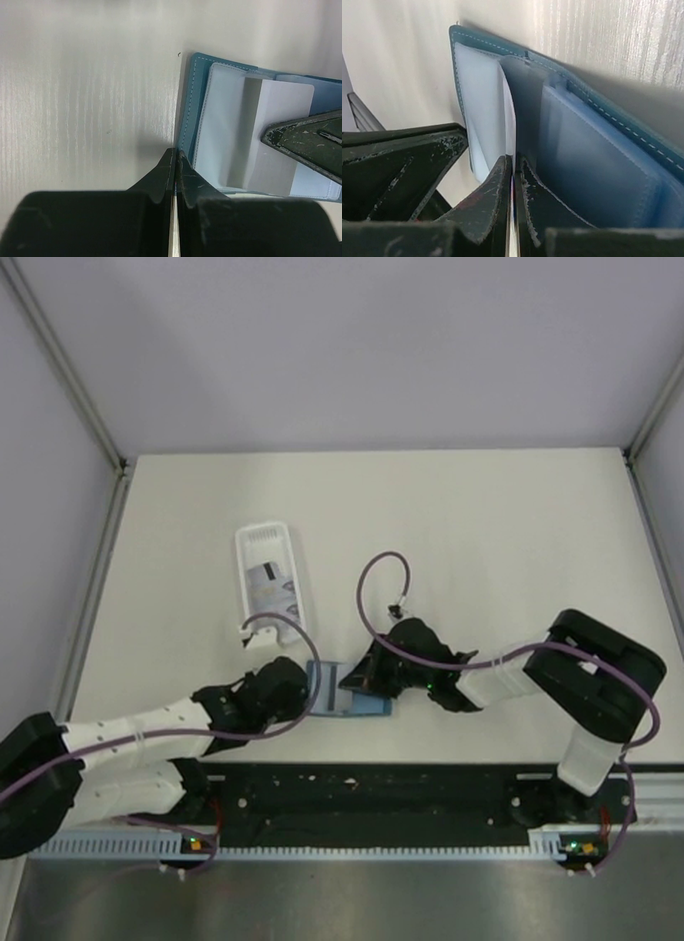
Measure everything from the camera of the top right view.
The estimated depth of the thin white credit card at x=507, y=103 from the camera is 138 mm.
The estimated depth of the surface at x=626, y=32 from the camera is 93 mm.
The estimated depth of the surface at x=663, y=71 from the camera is 88 mm.
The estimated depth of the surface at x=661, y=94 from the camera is 91 mm.
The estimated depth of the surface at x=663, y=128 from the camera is 94 mm.
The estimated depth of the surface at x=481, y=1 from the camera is 150 mm.
